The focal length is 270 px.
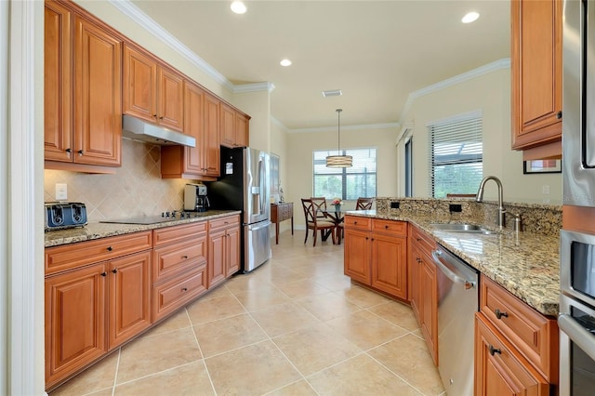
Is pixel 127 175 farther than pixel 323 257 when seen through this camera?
No

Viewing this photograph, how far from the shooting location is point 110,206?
2361 mm

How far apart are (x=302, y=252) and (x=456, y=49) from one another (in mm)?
3784

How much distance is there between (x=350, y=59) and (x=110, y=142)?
2993 mm

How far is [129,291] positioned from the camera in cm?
192

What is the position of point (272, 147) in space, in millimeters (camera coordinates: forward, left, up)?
(6527, 606, 1247)

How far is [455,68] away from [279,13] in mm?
2758

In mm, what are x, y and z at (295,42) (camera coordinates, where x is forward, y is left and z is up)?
(3113, 27, 1827)

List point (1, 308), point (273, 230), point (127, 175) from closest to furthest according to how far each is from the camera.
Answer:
point (1, 308)
point (127, 175)
point (273, 230)

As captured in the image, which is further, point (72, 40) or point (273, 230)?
point (273, 230)

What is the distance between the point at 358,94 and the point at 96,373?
16.6 feet

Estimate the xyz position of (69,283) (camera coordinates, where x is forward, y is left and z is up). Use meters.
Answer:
(1.52, 1.31, -0.49)

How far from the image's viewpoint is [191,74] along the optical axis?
3.49m

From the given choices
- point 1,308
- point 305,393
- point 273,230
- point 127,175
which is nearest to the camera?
point 1,308

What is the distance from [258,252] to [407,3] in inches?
132

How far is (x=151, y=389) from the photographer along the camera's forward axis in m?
1.53

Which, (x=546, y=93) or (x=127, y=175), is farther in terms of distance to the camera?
(x=127, y=175)

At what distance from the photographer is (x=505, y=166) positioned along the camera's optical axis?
370 centimetres

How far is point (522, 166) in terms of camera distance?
141 inches

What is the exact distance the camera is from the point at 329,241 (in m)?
6.00

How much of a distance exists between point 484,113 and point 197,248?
4265mm

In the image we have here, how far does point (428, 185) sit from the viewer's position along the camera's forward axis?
188 inches

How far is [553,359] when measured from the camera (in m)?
0.69
